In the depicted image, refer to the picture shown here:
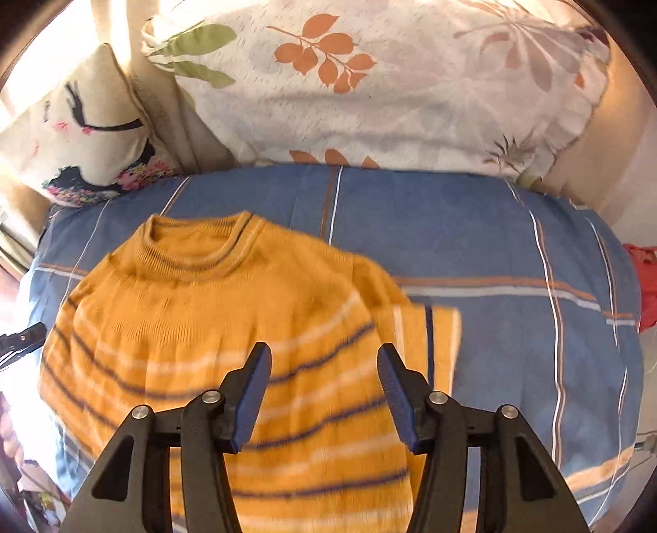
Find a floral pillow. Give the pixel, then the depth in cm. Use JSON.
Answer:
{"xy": [390, 82], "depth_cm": 17.0}

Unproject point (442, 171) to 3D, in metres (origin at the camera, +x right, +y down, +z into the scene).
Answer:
(0.143, -0.132, 0.261)

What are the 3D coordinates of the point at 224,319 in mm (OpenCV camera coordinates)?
(-72, 28, 175)

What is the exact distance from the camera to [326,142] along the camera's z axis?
9.96 inches

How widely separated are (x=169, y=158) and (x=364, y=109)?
302mm

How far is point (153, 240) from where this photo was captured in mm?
227

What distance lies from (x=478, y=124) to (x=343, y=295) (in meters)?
0.228

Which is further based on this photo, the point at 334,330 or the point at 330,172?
the point at 330,172

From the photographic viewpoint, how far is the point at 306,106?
208 mm

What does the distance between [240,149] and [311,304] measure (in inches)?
9.66

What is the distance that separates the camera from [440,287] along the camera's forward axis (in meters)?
0.197

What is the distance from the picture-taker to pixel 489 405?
0.147 m

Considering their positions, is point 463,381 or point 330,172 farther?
point 330,172

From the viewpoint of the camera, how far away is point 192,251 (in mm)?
219

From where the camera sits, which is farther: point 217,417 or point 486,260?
point 486,260

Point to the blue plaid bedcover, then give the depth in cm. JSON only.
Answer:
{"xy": [513, 253], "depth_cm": 20.5}

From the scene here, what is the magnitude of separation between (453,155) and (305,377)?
0.896 feet

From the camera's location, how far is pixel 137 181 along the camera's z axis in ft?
0.987

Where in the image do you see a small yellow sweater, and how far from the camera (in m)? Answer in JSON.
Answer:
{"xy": [213, 328], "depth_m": 0.171}

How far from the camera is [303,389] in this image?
0.149 meters
